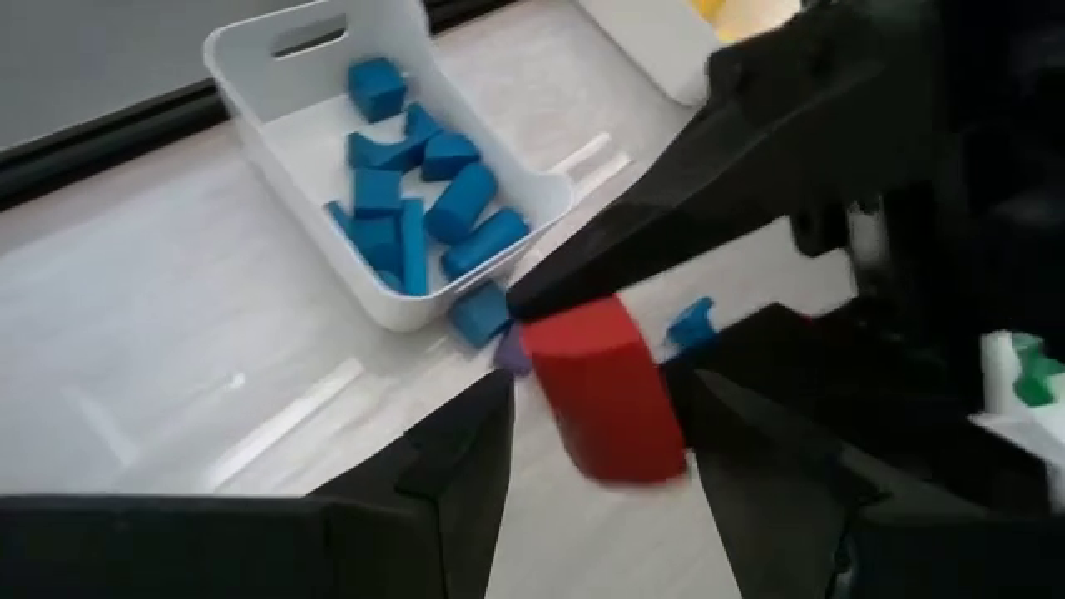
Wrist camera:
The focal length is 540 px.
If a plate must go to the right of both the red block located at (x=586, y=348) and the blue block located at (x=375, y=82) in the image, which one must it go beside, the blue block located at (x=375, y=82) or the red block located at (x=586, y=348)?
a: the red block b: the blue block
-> a
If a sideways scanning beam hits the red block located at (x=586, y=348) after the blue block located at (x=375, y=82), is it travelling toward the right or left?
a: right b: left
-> a
